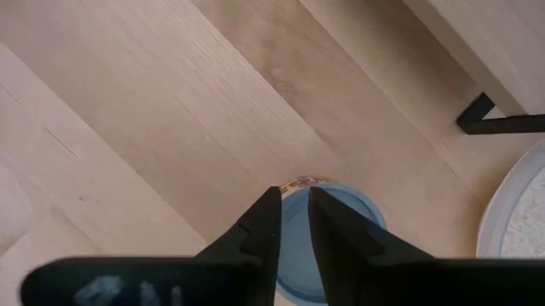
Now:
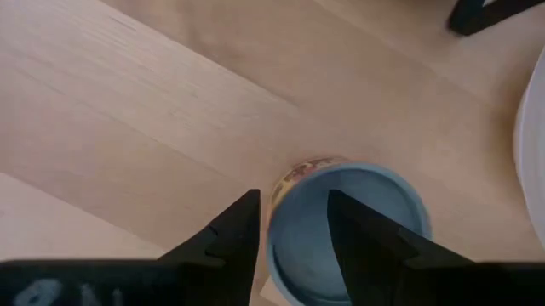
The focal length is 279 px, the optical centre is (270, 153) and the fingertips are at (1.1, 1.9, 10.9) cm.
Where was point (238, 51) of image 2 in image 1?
[299, 90]
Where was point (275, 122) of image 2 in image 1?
[302, 147]
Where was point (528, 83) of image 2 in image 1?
[500, 183]
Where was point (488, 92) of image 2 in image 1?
[470, 179]
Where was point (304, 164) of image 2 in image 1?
[308, 178]
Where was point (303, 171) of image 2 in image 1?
[307, 182]
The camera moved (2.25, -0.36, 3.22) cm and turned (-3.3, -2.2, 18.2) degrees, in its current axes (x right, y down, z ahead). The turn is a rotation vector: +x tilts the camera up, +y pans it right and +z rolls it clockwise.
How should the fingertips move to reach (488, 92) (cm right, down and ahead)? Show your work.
In image 1: (470, 179)
Lens distortion: small
Corrected for the turn = (470, 179) rotated by (3.3, 2.2, -18.2) degrees = (483, 96)
Parallax in x = 483 - 488 = -5 px, too small to triangulate
Depth ≈ 13.6 cm
Right of the camera ≈ 10.8 cm
Down from the camera ≈ -3.1 cm
From the fingertips = (right, down, depth) - fingertips = (10.8, -3.1, 13.6) - (1.1, 1.9, 10.9) = (9.7, -5.0, 2.7) cm
If I closed now, would that point be between the fingertips? no
